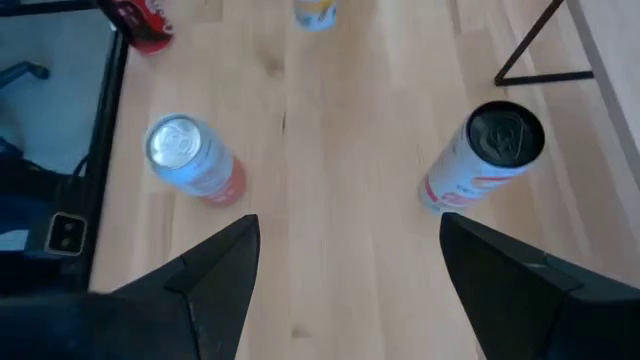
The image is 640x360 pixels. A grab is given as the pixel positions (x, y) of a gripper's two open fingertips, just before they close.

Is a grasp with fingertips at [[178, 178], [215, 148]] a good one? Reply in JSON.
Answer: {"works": false, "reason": "too_narrow"}

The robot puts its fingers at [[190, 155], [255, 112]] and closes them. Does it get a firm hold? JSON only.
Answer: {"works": false, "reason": "finger_hits_object"}

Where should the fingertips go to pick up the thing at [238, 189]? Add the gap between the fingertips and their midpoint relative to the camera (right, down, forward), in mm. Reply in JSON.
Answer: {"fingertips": [[160, 190], [222, 126]], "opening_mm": 85, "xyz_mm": [-123, -21, 316]}

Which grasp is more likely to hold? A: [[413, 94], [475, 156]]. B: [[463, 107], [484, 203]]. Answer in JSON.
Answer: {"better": "B", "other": "finger_hits_object"}

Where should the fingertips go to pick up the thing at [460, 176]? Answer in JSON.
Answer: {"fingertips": [[450, 119], [527, 185]]}

